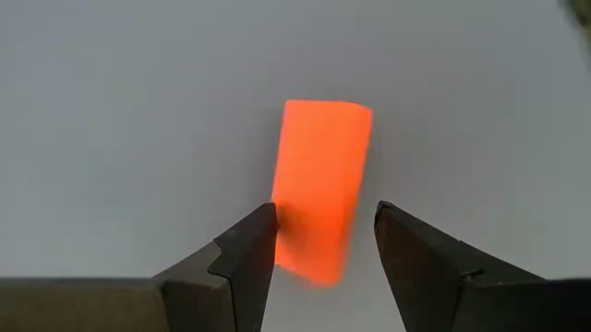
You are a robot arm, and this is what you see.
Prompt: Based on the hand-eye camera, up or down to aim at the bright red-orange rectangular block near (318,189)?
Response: up

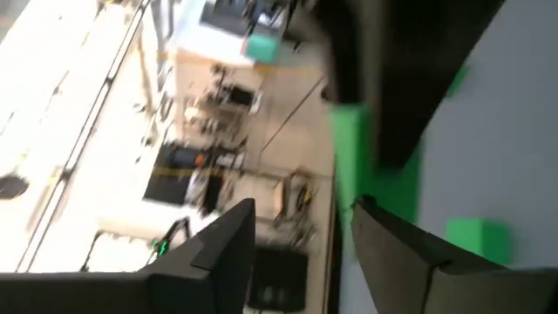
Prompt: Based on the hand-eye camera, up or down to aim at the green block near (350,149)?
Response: up

